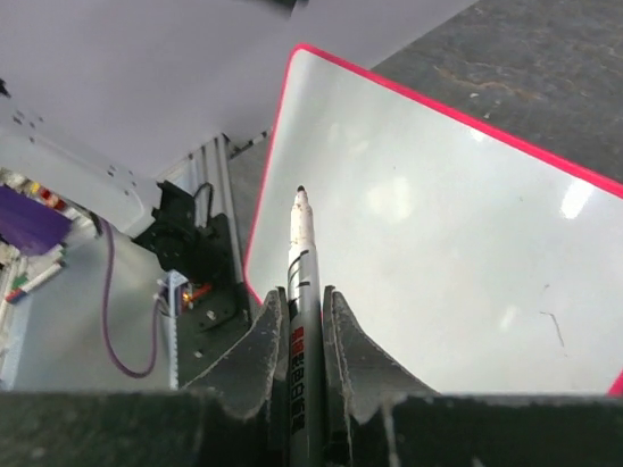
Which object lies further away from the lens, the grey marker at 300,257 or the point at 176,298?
the point at 176,298
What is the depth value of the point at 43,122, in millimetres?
about 531 millimetres
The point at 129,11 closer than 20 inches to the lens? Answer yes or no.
no
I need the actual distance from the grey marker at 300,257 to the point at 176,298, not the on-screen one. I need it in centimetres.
about 60.7 centimetres
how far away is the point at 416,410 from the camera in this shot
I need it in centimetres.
about 3.3 centimetres
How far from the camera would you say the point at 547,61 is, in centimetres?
about 61.6 centimetres
